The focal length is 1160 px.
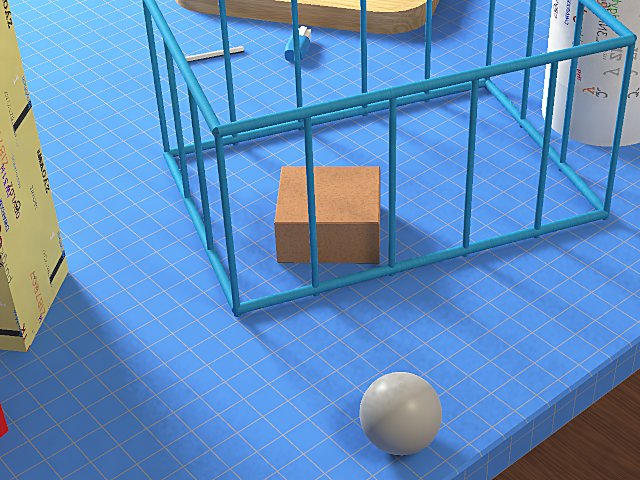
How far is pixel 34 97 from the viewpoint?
0.897 metres

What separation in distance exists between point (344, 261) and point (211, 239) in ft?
0.277

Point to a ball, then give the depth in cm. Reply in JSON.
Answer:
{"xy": [400, 413], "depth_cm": 58.2}

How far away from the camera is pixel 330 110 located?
24.71 inches

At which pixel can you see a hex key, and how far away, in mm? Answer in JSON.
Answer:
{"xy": [212, 55], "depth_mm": 932}

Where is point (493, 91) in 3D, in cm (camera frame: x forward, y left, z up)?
(87.0, -13.0, 11.1)

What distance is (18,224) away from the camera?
0.652 metres

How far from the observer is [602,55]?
0.777 meters

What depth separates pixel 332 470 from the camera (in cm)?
60.3

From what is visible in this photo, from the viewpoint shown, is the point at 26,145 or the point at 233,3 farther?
the point at 233,3

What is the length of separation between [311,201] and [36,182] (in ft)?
0.523

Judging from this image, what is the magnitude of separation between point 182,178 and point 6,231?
0.521 ft

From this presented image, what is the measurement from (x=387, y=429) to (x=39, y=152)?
26.0 centimetres

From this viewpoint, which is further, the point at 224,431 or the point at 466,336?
the point at 466,336

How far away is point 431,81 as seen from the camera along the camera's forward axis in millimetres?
641

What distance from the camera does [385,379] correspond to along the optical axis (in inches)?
23.47

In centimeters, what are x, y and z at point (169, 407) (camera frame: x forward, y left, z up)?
(64.1, 8.3, -9.2)

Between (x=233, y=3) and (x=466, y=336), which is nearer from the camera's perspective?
(x=466, y=336)

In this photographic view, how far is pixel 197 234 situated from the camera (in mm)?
759
